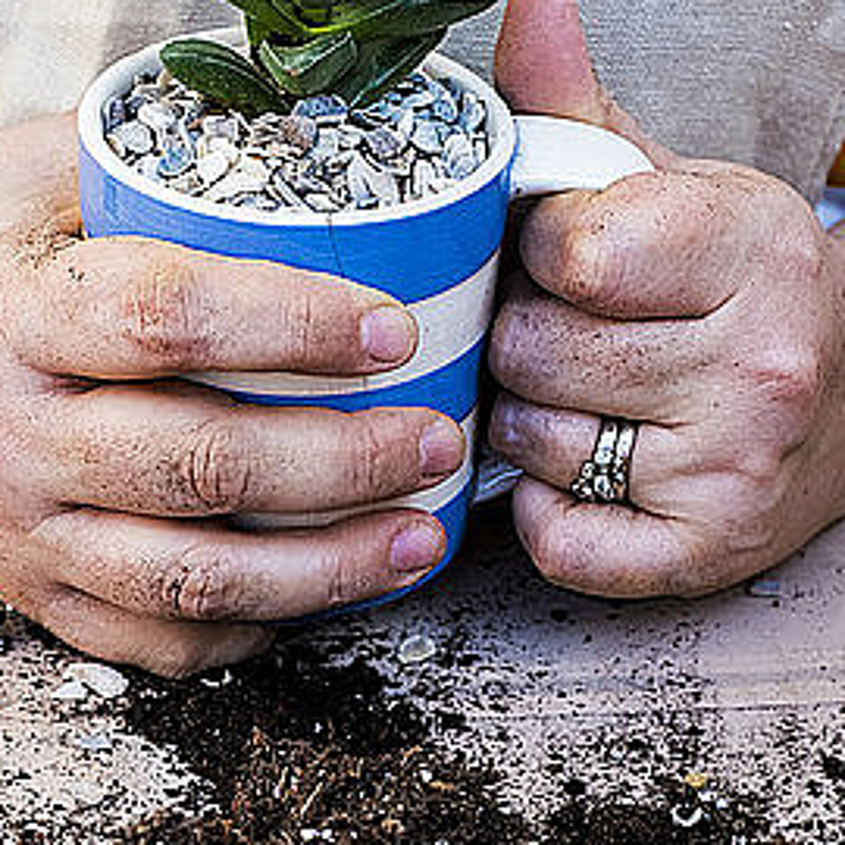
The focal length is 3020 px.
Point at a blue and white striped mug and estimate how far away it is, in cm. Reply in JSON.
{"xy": [380, 258], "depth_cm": 60.4}
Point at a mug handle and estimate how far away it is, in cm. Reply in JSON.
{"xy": [558, 173], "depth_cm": 64.0}
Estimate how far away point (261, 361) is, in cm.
60.3
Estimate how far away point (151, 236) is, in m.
0.610
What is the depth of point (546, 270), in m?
0.645
